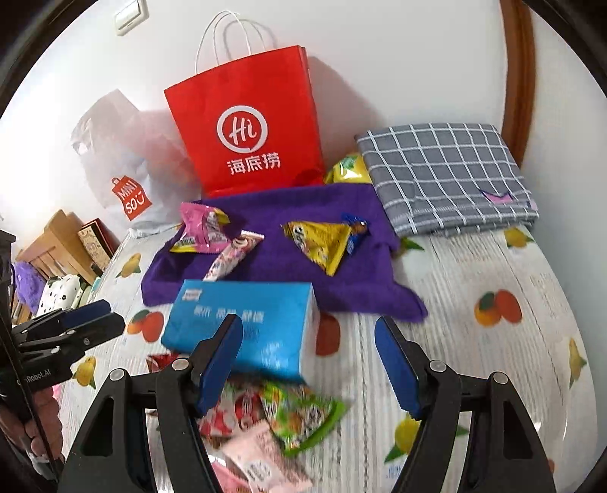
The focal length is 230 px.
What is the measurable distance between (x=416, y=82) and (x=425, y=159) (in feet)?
0.55

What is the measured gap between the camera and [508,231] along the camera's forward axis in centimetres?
29.3

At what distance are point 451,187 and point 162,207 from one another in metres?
0.53

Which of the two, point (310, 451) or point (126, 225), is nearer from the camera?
point (310, 451)

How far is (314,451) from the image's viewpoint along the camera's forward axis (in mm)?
159

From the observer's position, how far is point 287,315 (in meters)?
0.20

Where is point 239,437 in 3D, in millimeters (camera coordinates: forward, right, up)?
(153, -61, -156)

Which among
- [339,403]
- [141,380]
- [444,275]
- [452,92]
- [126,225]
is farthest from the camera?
[126,225]

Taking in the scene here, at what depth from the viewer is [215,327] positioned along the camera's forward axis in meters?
0.20

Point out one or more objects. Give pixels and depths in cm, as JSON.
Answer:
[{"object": "red bag", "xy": [250, 133], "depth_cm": 32.0}, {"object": "green packet", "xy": [304, 417], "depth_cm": 15.9}, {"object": "checked cloth", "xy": [448, 175], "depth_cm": 34.0}]

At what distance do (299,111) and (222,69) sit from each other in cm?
13.8

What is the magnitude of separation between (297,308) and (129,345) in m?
0.28

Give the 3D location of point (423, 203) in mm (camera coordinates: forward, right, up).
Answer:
(310, 170, 82)

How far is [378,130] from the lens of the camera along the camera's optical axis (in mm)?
380

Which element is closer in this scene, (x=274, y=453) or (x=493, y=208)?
(x=274, y=453)

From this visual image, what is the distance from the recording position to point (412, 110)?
1.220 ft

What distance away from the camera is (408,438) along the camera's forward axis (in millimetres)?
151

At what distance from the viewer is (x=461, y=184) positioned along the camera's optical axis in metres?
0.33
